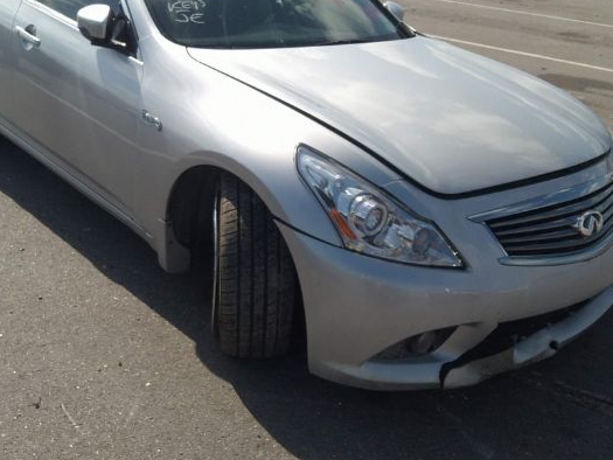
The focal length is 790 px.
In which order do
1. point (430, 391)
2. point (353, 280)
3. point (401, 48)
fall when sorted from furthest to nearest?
point (401, 48) → point (430, 391) → point (353, 280)

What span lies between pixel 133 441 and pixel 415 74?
198cm

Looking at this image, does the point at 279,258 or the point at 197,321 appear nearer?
the point at 279,258

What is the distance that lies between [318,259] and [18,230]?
2250mm

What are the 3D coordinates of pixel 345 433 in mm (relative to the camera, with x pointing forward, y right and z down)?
(2861, 137, 726)

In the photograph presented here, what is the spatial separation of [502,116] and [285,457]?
1601 mm

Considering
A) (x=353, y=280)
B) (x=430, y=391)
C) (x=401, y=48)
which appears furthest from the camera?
(x=401, y=48)

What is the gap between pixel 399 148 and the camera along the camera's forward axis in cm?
283

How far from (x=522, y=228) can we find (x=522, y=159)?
306mm

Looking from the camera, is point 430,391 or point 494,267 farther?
point 430,391

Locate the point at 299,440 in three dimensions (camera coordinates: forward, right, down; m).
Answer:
(2.82, -0.03, 0.74)

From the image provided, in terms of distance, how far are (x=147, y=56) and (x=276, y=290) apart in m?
1.24

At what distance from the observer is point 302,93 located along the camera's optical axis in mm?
3088

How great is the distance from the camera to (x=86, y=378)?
3.07m

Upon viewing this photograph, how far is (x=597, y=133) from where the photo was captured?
346cm

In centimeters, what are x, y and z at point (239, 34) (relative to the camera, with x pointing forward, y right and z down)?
(362, -31, -90)

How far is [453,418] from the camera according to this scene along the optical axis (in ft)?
9.80

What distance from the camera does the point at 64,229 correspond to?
14.1 feet

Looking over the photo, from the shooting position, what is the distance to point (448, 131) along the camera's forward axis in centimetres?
301

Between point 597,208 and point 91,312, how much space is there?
2165 millimetres

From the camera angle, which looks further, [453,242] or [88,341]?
[88,341]

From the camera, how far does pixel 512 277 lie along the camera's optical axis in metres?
2.68

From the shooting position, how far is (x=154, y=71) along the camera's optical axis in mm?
3345
